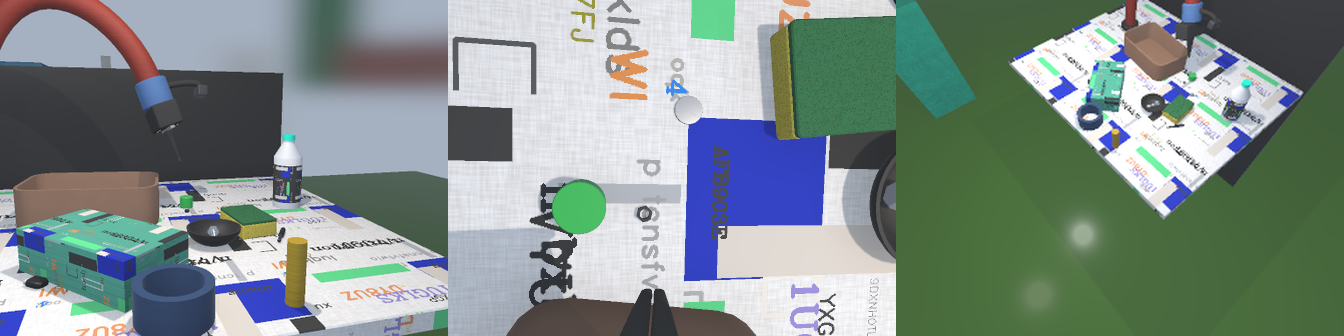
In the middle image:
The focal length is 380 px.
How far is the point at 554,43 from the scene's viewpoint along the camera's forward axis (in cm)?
24.8

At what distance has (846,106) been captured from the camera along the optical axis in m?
0.25

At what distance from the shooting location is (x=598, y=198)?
0.23m

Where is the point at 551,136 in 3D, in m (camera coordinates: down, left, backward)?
(-0.020, 0.078, -0.249)

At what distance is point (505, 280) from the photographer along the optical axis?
24.7 cm

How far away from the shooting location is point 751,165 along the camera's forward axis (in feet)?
0.90

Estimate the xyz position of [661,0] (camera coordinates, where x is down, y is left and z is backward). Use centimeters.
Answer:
(-11.1, 0.7, -25.9)

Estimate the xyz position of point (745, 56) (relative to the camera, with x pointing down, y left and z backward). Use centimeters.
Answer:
(-7.8, -5.2, -27.0)

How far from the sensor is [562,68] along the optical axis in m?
0.25

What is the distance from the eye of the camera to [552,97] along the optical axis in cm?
24.9

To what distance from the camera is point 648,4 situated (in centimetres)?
25.7

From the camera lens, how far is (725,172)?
27.1 centimetres
